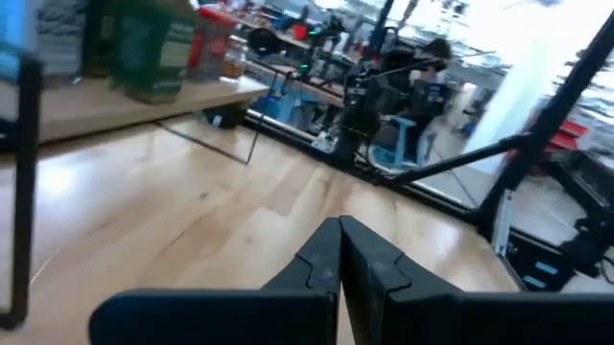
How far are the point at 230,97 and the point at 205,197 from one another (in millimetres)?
144

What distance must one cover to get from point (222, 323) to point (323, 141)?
2.625 ft

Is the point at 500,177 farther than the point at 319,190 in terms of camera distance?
Yes

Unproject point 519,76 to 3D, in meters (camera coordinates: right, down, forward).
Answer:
(2.813, -1.328, 4.107)

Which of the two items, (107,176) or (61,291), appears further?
(107,176)

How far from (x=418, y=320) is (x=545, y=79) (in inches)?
205.63

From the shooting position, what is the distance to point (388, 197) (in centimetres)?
69.1

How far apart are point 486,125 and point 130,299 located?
503.4cm

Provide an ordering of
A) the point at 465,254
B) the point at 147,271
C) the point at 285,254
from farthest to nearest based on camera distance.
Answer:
1. the point at 465,254
2. the point at 285,254
3. the point at 147,271

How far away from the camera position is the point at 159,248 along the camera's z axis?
317 millimetres

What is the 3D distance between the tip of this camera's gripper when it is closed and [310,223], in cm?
36.5

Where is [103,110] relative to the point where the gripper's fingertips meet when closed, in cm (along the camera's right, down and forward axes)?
(-15.0, -6.3, 9.9)

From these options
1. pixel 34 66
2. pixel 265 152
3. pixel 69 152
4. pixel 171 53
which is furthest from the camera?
pixel 265 152

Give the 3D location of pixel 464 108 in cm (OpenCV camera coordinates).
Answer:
(219.9, -94.2, 435.7)

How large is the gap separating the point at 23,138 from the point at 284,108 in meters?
2.462

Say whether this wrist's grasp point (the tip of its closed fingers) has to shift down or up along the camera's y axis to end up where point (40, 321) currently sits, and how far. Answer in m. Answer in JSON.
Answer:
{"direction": "down", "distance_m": 0.084}

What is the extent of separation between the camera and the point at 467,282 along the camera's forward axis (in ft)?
1.585

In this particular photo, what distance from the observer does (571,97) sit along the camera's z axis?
64.6 cm

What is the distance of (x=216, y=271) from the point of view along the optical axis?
12.50 inches

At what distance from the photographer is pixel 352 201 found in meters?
0.604

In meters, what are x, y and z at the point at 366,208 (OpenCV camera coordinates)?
(0.110, 0.063, 0.599)

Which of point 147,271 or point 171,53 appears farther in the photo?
point 147,271

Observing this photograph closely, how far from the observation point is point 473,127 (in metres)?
4.385

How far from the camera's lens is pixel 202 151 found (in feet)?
1.854

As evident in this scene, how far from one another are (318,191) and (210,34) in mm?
330

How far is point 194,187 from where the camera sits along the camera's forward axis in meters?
0.448

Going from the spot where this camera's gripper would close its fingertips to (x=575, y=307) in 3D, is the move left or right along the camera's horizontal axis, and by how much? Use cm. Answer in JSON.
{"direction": "right", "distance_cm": 1.9}
